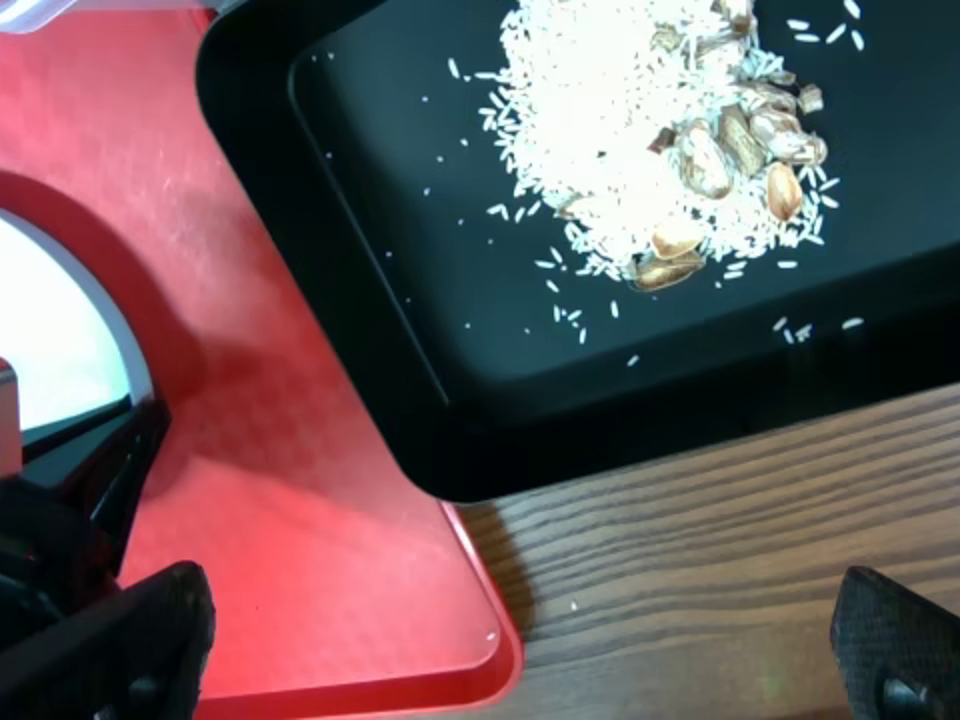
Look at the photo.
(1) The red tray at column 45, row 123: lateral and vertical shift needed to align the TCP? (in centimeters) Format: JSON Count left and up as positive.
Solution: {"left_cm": 19.8, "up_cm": 5.0}
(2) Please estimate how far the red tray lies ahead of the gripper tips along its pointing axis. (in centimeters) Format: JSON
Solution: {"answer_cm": 20.9}
